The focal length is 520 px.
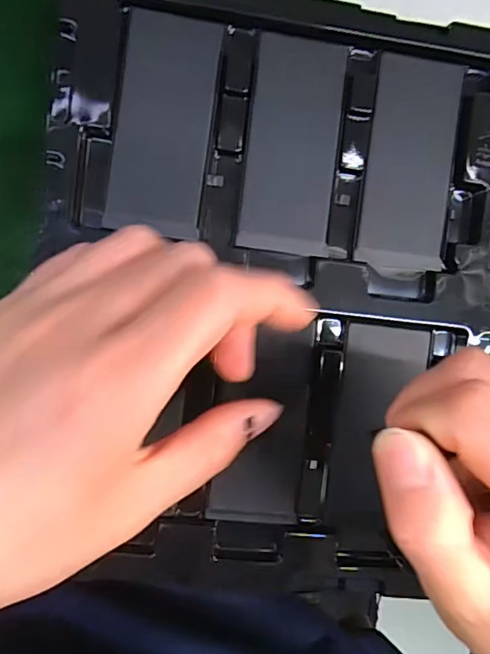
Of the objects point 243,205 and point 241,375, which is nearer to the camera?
point 241,375

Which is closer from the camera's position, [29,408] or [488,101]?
[29,408]

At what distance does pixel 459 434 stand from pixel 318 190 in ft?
0.48

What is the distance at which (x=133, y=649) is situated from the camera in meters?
0.26

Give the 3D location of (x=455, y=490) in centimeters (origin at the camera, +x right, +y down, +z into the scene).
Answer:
(5.6, 4.4, 13.9)

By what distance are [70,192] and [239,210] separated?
2.99 inches

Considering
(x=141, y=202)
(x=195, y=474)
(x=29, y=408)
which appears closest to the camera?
(x=29, y=408)

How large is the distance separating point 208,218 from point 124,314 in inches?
4.29

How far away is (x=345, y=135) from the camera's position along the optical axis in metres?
0.25

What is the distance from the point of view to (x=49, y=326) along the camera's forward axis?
141mm

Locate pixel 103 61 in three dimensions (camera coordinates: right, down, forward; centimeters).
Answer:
(-6.3, -11.8, 23.1)

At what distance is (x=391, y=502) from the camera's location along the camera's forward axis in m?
0.14

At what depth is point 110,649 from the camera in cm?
25.4

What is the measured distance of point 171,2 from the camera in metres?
0.23

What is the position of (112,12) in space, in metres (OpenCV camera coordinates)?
(-0.059, -0.139, 0.229)

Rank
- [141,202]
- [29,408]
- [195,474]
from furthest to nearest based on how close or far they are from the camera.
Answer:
[141,202]
[195,474]
[29,408]

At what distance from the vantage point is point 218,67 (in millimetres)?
238

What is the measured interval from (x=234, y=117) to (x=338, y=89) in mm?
51

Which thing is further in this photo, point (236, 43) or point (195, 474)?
point (236, 43)

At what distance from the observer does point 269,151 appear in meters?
0.24

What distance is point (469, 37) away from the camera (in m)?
0.25

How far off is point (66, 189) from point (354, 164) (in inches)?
5.28

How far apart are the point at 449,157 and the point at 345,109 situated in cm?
5.7
